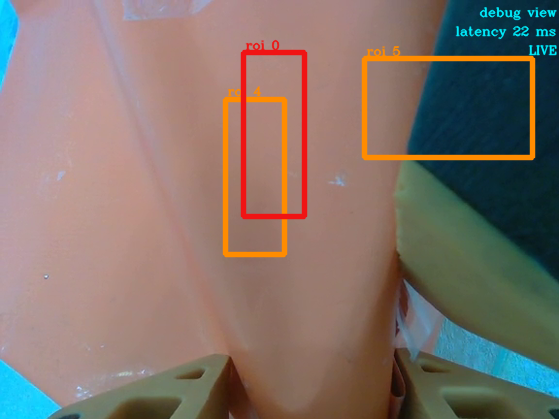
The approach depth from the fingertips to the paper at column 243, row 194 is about 1cm.
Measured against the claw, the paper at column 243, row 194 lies left.
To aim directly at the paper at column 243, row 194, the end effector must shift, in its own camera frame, up.
